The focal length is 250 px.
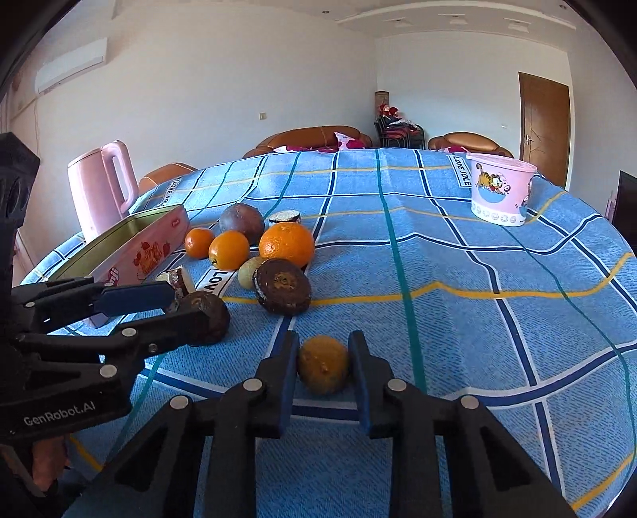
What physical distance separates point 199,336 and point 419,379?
117 millimetres

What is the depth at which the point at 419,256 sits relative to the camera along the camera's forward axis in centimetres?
18.8

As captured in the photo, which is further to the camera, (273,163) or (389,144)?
(389,144)

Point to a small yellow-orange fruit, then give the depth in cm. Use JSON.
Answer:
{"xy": [323, 365], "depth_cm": 10.0}

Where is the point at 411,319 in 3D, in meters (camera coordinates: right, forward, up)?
(0.054, 0.139, -0.027)

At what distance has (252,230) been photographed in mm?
234

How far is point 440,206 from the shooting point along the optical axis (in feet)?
0.990

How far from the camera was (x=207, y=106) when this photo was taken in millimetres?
1886

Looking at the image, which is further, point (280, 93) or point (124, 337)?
point (280, 93)

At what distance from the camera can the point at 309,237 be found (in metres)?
0.197

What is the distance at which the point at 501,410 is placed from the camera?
8.0 centimetres

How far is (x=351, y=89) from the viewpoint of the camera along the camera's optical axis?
3106 mm

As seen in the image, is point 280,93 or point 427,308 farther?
point 280,93

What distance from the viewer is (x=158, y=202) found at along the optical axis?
1.539 ft

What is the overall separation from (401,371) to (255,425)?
7.9 cm

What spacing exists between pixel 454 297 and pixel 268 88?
3.165 m

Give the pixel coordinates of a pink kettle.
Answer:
(100, 183)

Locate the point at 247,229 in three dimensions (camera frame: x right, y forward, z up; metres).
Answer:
(-0.072, 0.231, 0.044)

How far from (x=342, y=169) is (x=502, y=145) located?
3960 millimetres
